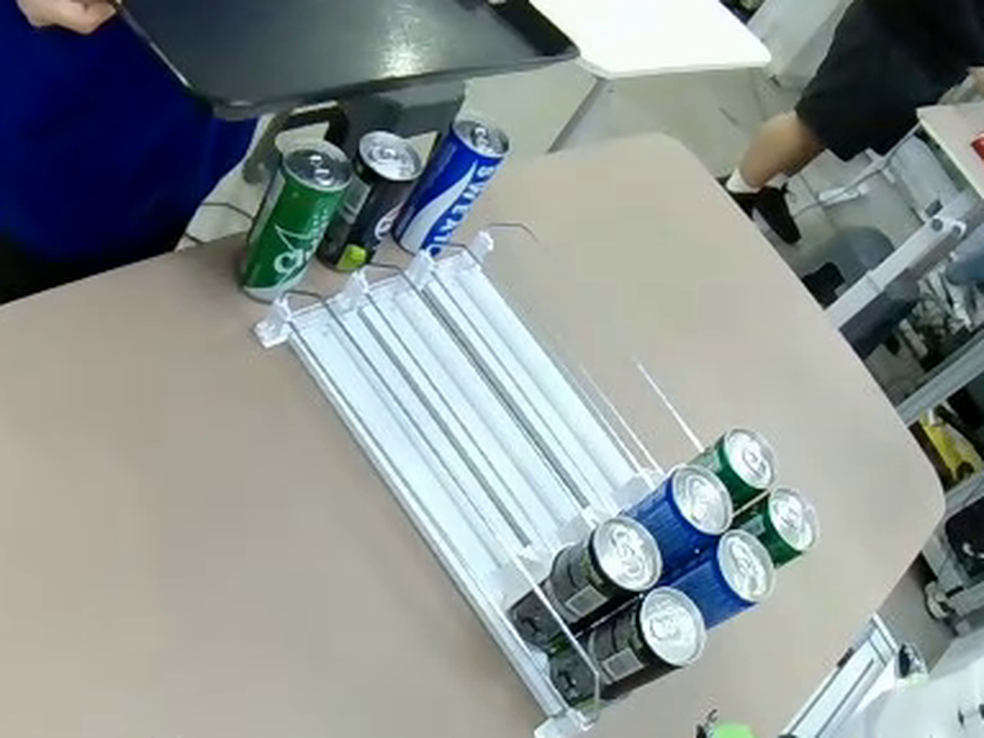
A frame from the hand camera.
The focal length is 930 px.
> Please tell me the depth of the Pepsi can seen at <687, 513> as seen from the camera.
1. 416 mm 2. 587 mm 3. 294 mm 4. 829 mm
2
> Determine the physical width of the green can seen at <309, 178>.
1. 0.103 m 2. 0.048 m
2
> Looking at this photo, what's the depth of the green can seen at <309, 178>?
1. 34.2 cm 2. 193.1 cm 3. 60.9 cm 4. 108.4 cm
3
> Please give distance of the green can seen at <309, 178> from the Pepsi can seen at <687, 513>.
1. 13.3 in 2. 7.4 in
1
